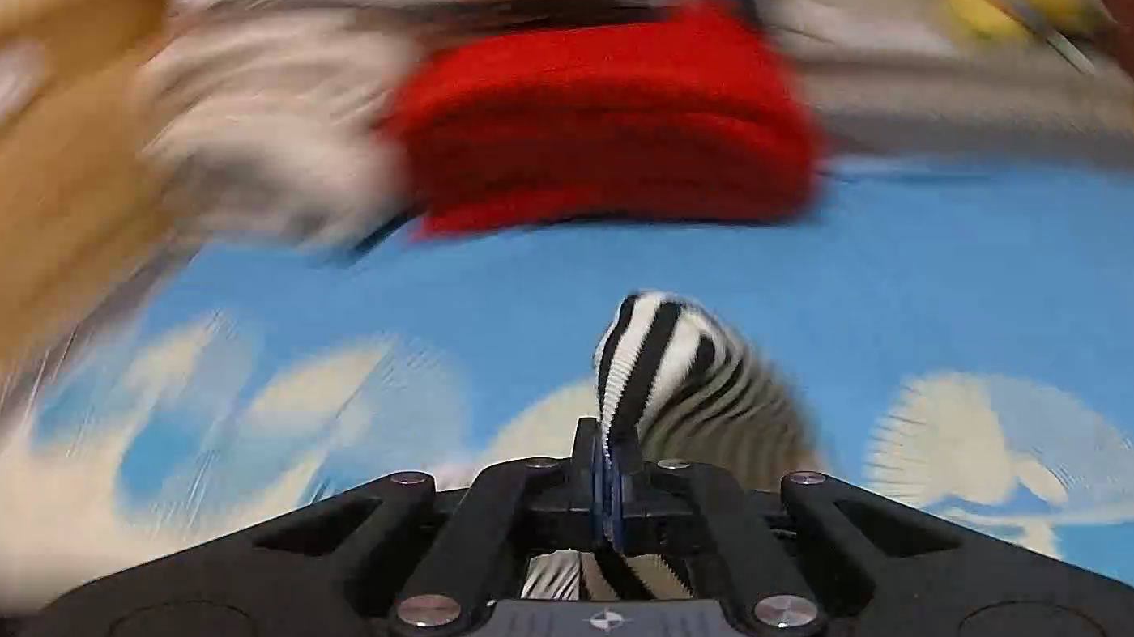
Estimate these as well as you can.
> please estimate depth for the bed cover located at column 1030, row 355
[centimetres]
48.8 centimetres, roughly.
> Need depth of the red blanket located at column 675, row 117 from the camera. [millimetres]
It's about 697 millimetres away.
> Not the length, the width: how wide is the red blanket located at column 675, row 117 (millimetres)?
About 251 millimetres across.
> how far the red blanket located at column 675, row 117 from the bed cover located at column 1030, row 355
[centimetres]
That's roughly 47.8 centimetres.
